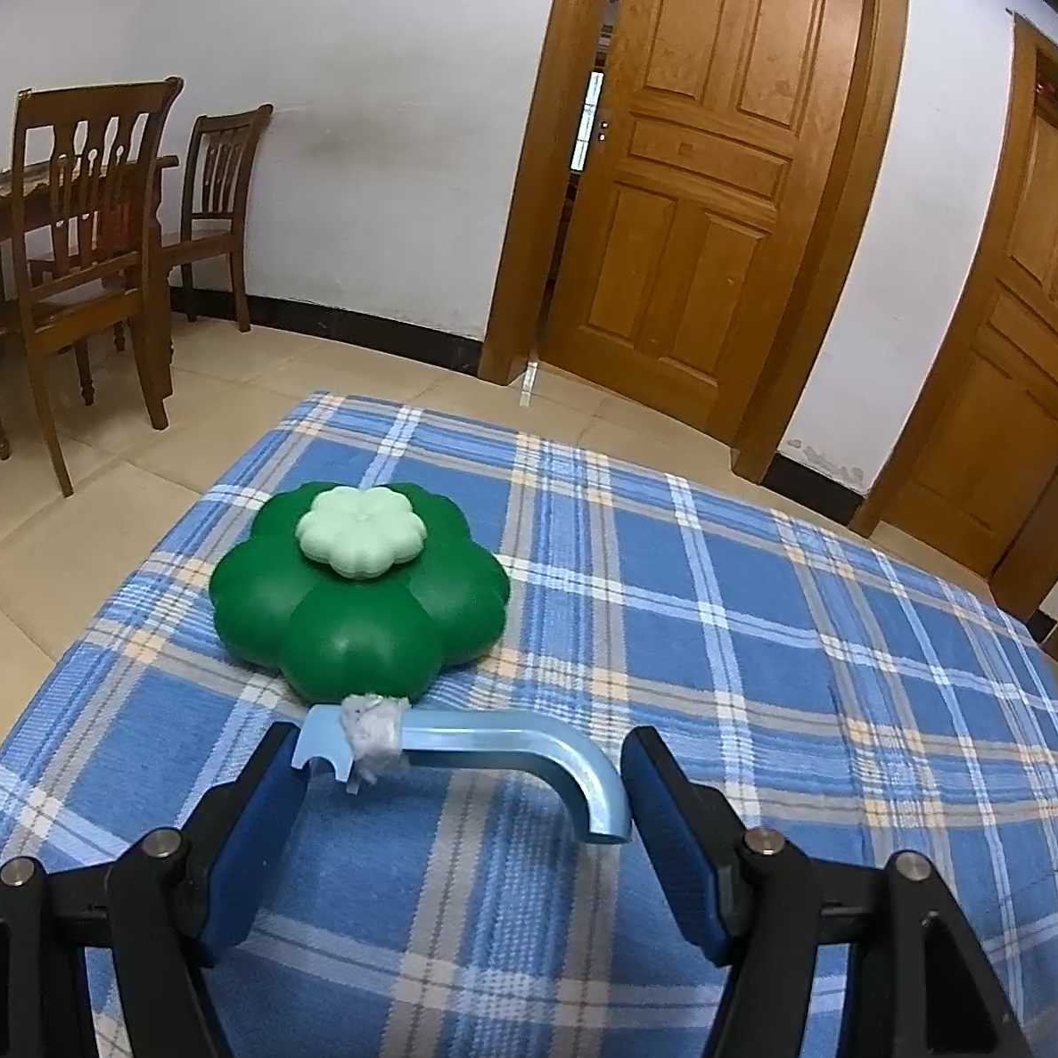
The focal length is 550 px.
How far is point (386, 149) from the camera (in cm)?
131.2
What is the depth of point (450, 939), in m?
0.112
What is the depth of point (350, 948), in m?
0.107
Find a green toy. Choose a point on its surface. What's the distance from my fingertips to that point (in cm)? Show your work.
Where the fingertips would meet: pixel (469, 732), depth ≈ 13.1 cm
Green toy: pixel (420, 605), depth ≈ 15.8 cm
Forward = object depth - fingertip depth = 15.8 - 13.1 = 2.7 cm
Right of the fingertips ≈ -1.4 cm
Down from the fingertips ≈ -3.0 cm
Distance = sqrt(forward^2 + right^2 + down^2) = sqrt(2.7^2 + (-1.4)^2 + (-3.0)^2) = 4.3 cm
